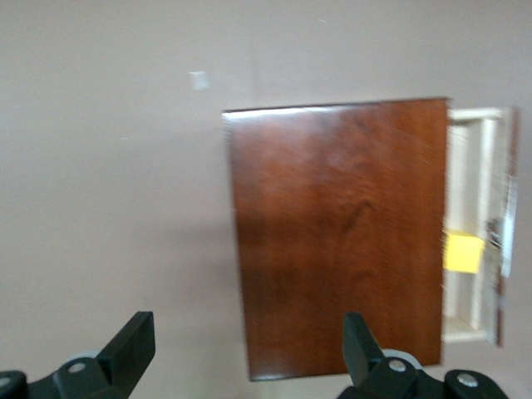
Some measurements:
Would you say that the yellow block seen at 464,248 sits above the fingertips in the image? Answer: Yes.
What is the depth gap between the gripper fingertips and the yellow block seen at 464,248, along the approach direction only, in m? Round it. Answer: Roughly 0.27 m.
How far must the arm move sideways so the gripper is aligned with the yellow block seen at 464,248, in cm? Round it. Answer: 28 cm to the right to line up with the yellow block seen at 464,248.
